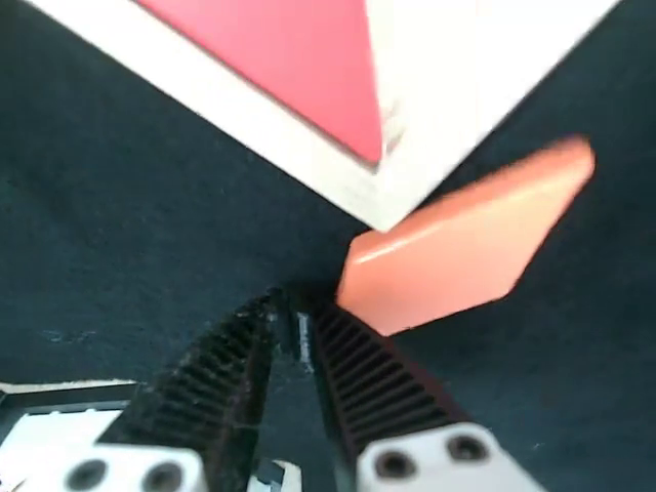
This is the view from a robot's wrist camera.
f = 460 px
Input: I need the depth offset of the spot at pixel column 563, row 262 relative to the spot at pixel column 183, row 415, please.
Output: The depth of the spot at pixel column 563, row 262 minus the depth of the spot at pixel column 183, row 415 comes out to 25 mm.
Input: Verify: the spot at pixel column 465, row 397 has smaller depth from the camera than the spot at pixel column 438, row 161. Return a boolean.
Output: false
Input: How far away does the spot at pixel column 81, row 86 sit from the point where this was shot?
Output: The range from the camera to the spot at pixel column 81, row 86 is 98 mm.
